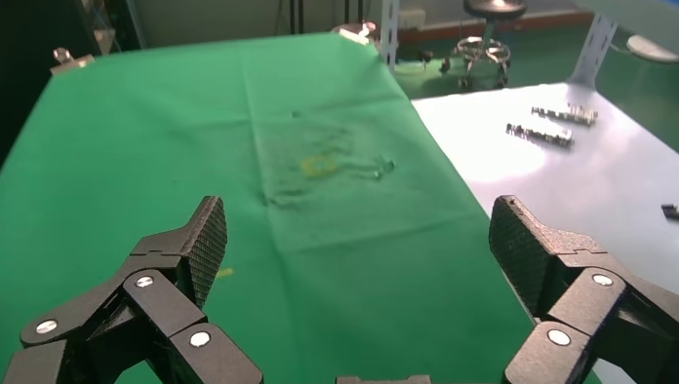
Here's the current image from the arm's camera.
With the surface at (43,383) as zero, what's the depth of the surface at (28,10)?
approx. 133.0 cm
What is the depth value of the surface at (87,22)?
approx. 151.1 cm
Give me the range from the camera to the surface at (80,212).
approx. 49.1 cm
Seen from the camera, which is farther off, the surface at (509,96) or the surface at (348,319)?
the surface at (509,96)
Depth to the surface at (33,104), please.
approx. 160.4 cm
